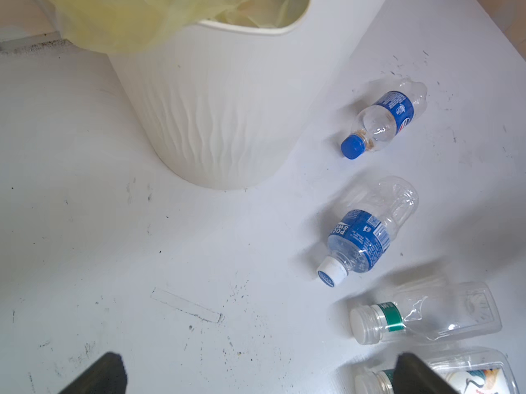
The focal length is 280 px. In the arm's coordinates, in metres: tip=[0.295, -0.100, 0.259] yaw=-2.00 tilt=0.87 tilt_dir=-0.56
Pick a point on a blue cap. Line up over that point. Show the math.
Blue cap: pixel (353, 146)
Where the gripper would land: (224, 345)
Error right in the image: about 0.170 m
Error up in the image: about 0.241 m
Image right, in the arm's axes = (cos(yaw), sin(yaw)) = (cos(-2.00), sin(-2.00)) = (-0.416, -0.909)
Image up, in the arm's axes = (-sin(yaw), cos(yaw)) = (0.909, -0.416)
Move = error right * image right + error up * image up = 0.170 * (-0.416, -0.909) + 0.241 * (0.909, -0.416) = (0.148, -0.255) m
Target = tip + move = (0.295, -0.100) + (0.148, -0.255) = (0.443, -0.355) m
Distance to move = sqrt(0.148^2 + (-0.255)^2) = 0.295 m
Lined up already (within 0.02 m)? 0.295 >= 0.02, so no
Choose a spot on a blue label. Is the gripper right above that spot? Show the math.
Blue label: pixel (394, 101)
Where the gripper would land: (224, 345)
Error right in the image: about 0.230 m
Error up in the image: about 0.301 m
Image right, in the arm's axes = (cos(yaw), sin(yaw)) = (cos(-2.00), sin(-2.00)) = (-0.416, -0.909)
Image up, in the arm's axes = (-sin(yaw), cos(yaw)) = (0.909, -0.416)
Move = error right * image right + error up * image up = 0.230 * (-0.416, -0.909) + 0.301 * (0.909, -0.416) = (0.178, -0.334) m
Target = tip + move = (0.295, -0.100) + (0.178, -0.334) = (0.473, -0.434) m
Distance to move = sqrt(0.178^2 + (-0.334)^2) = 0.378 m
Lined up (within 0.02 m)? 0.378 >= 0.02, so no
